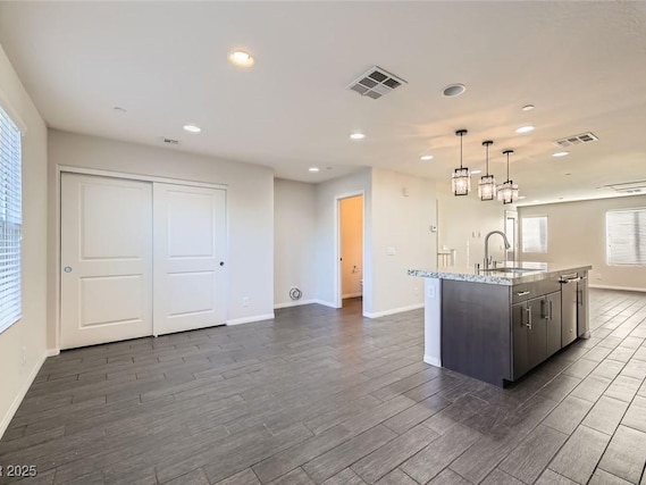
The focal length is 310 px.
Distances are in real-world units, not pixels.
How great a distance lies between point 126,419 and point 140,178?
303 centimetres

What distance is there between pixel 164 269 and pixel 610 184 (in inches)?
345

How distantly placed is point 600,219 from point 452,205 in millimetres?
4603

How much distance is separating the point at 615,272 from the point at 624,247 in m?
0.70

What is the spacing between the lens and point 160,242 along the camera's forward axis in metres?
4.38

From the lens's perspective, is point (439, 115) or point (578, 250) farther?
point (578, 250)

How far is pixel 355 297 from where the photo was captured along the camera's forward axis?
734 centimetres

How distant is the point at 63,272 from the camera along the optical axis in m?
3.79

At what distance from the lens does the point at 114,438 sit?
2074mm

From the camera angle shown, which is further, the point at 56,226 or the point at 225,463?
the point at 56,226

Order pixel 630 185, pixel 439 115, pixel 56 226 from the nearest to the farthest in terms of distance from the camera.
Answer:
pixel 439 115
pixel 56 226
pixel 630 185

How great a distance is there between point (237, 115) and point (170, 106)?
1.97 ft

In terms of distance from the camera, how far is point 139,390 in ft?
9.07

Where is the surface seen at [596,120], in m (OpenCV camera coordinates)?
(2.87, -1.27, 3.16)

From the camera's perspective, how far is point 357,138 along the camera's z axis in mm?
3831

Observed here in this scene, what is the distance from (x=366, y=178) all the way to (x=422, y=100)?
2.63m

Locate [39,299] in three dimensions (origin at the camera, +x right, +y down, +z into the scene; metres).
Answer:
(-2.84, 0.57, 3.28)

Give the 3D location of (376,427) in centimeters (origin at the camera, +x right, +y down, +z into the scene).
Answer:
(36, 124, 209)

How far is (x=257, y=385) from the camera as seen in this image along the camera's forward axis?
110 inches

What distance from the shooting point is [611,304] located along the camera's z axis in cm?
604

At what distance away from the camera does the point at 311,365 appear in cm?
322

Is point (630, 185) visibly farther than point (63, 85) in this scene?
Yes

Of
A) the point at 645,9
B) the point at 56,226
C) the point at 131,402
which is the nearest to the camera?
the point at 645,9
